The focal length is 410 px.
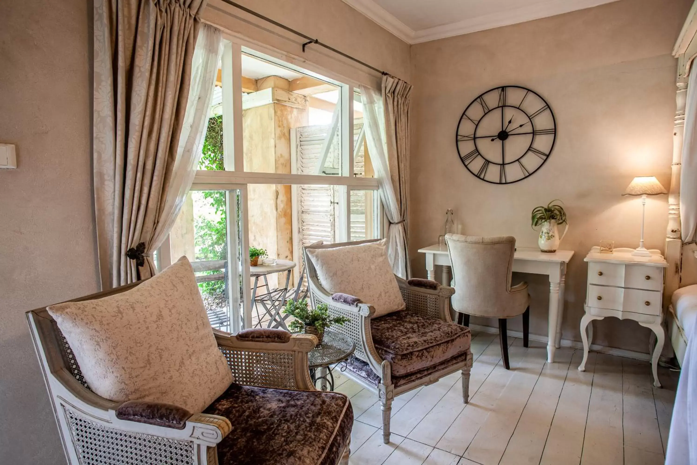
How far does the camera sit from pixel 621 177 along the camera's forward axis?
306 centimetres

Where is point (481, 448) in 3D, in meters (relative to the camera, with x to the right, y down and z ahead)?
(0.65, 1.06, 2.01)

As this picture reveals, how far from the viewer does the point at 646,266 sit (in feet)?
8.52

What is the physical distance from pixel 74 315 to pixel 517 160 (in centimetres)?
329

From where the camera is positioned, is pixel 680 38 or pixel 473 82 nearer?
pixel 680 38

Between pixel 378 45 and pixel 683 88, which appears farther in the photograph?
pixel 378 45

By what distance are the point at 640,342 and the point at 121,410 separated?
135 inches

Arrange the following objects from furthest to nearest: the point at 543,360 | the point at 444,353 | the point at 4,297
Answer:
the point at 543,360 > the point at 444,353 > the point at 4,297

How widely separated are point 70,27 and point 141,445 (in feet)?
5.17

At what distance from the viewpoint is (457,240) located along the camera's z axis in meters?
2.84

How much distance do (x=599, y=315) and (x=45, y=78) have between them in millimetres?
3332

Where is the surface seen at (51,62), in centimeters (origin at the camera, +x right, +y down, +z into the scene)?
(-114, -65, 158)

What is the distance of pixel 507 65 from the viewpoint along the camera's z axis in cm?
344

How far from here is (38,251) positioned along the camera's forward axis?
157 cm

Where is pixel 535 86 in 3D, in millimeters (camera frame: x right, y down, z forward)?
(1531, -1191, 3346)

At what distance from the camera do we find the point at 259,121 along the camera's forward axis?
290cm

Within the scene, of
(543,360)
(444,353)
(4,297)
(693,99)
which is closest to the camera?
(4,297)

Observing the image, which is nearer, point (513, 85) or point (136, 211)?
point (136, 211)

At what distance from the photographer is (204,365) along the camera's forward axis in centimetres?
143

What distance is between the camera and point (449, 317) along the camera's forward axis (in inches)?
98.3

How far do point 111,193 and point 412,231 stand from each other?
285 centimetres

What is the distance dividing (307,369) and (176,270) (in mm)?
641

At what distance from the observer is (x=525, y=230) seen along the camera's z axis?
346 centimetres
